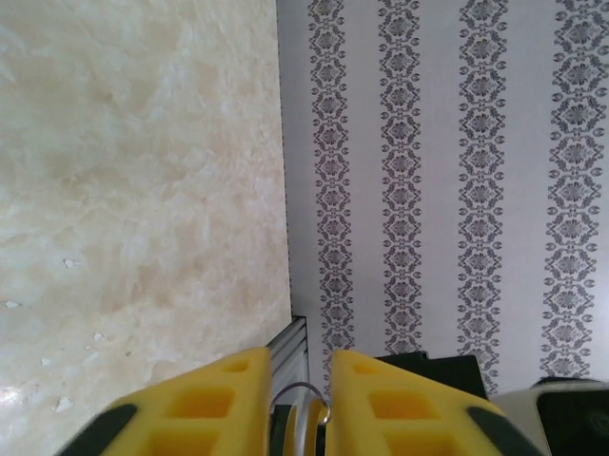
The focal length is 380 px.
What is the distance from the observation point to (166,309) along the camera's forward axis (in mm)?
413

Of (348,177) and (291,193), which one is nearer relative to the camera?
(348,177)

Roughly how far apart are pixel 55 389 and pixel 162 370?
123mm

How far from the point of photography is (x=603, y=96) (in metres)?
0.56

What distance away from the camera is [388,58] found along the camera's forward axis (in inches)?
26.20

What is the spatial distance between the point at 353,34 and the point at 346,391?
0.73 metres

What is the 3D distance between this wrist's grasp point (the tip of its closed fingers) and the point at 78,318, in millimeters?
294

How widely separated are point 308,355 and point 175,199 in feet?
1.71

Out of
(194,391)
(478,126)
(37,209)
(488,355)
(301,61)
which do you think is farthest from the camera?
(301,61)

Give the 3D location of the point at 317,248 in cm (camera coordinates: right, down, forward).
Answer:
(3.9, 3.5, 76.8)

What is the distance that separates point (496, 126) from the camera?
616 mm

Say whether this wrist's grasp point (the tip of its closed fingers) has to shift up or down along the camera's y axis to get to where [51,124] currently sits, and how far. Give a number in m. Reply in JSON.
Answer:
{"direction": "up", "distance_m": 0.119}

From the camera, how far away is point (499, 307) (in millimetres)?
656

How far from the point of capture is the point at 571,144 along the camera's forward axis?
22.83 inches

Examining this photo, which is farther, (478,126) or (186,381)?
(478,126)

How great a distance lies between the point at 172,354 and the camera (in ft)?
1.39

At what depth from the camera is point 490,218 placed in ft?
2.10

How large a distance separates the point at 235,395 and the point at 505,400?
0.22 m

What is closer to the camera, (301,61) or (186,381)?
(186,381)

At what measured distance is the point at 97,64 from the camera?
13.05 inches

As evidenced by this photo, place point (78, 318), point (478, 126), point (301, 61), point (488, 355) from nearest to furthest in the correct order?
point (78, 318) < point (478, 126) < point (488, 355) < point (301, 61)

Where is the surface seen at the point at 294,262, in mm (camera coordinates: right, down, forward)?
(-8, 67, 791)

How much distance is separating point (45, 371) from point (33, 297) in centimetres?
6.0

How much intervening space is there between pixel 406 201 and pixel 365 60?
0.886 ft

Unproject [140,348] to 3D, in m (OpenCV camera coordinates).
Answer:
(-0.161, 0.120, 0.380)

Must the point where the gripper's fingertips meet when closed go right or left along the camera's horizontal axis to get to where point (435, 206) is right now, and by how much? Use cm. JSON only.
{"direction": "right", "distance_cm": 24.6}

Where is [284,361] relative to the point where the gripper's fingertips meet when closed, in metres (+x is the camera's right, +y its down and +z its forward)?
(-0.026, 0.213, 0.614)
